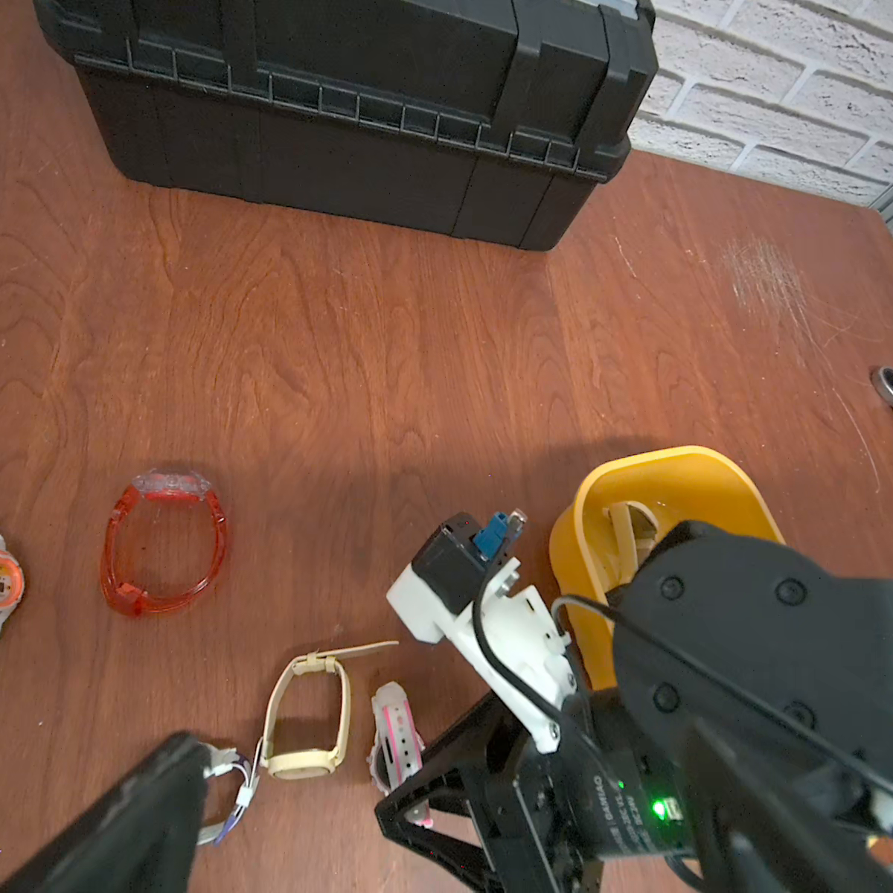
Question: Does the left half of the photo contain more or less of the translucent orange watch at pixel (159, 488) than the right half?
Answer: more

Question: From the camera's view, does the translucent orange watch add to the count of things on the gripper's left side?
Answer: yes

